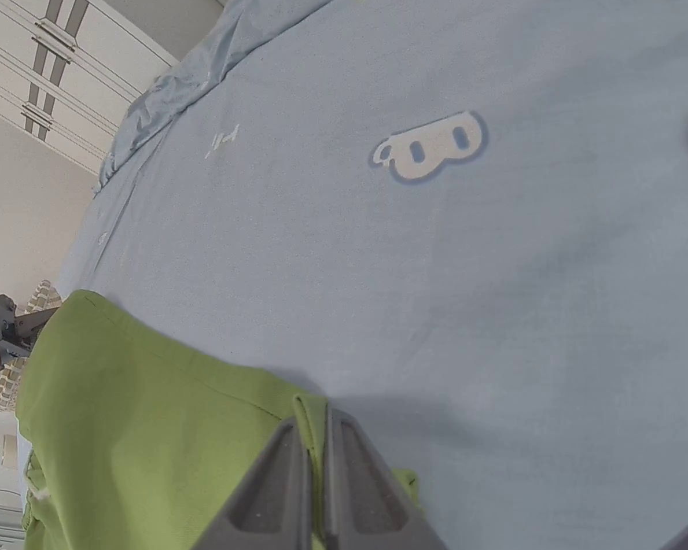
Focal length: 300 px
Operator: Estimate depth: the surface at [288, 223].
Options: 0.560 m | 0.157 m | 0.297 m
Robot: 0.157 m
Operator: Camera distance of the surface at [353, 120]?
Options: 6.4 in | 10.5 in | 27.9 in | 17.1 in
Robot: 6.4 in
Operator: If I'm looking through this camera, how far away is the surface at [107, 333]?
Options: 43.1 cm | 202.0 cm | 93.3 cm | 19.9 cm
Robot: 19.9 cm
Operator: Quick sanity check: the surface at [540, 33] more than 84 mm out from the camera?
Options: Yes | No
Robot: Yes
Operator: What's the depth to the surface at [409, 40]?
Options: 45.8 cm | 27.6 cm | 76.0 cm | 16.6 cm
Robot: 16.6 cm
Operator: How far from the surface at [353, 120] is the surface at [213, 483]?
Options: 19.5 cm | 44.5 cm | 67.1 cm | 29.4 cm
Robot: 19.5 cm
